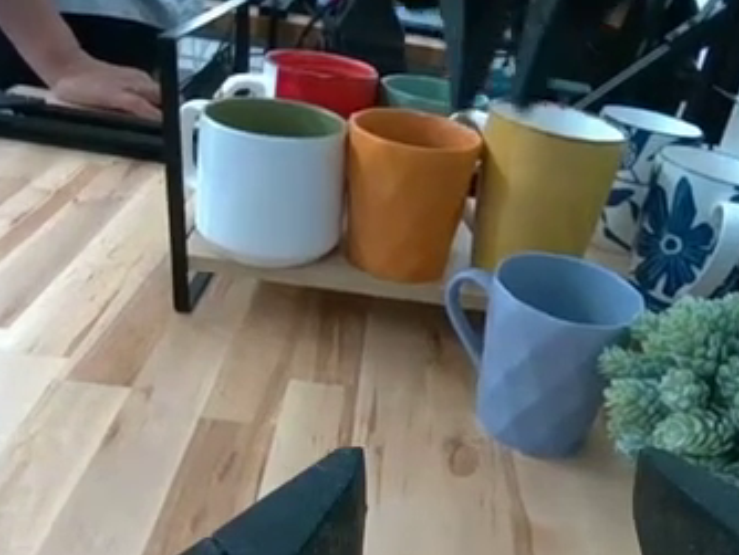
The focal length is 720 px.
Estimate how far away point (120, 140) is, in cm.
73.3
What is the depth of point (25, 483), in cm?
34.7
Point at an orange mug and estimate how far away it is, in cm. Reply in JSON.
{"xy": [410, 189], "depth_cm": 45.8}
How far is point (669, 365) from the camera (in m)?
0.349
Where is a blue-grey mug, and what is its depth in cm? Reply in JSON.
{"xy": [552, 348], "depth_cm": 39.1}
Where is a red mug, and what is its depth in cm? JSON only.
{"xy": [328, 78], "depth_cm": 55.1}
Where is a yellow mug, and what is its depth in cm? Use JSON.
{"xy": [540, 182], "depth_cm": 45.8}
